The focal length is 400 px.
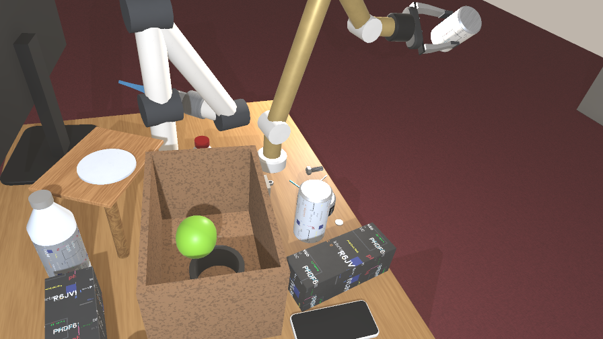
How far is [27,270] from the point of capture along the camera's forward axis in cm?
70.7

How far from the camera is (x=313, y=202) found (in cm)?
74.7

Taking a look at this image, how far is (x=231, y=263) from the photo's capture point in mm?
742

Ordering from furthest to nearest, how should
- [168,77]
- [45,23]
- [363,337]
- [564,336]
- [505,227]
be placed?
[505,227] > [564,336] > [45,23] > [168,77] > [363,337]

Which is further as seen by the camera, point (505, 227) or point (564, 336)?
point (505, 227)

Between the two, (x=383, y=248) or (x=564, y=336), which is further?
(x=564, y=336)

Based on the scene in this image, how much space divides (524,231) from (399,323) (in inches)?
65.76

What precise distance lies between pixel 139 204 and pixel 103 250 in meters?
0.13

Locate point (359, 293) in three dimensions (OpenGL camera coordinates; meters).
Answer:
(0.106, -0.229, -0.742)

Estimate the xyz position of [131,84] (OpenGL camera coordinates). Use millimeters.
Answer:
(-433, 217, -1025)

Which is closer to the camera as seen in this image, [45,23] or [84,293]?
[84,293]

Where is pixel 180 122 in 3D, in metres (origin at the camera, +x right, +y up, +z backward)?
(-0.334, 0.129, -1.108)

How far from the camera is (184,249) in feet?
2.17

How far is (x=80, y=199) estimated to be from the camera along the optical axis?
0.65 meters

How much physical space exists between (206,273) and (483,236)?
167.1cm

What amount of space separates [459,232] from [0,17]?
6.372 ft

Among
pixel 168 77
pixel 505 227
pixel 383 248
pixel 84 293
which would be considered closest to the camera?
pixel 84 293

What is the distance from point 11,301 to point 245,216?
0.42m

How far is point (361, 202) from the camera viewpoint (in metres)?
2.10

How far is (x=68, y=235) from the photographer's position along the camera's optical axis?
25.01 inches

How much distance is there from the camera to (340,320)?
0.69 metres

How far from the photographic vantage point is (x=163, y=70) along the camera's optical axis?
771 mm

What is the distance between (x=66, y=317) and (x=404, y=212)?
1.74 meters
